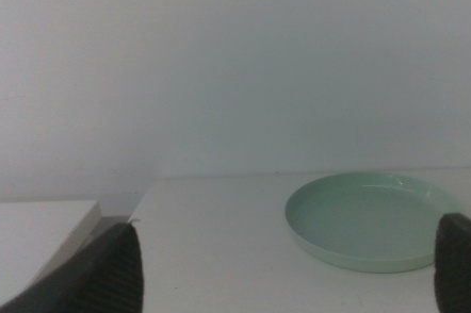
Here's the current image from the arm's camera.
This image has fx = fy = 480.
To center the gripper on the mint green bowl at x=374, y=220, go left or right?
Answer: Relative to the gripper, the mint green bowl at x=374, y=220 is on the right.
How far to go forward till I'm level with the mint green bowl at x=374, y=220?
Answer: Projected onto the approach axis, the distance from the fingertips to the mint green bowl at x=374, y=220 comes to 34.2 centimetres.
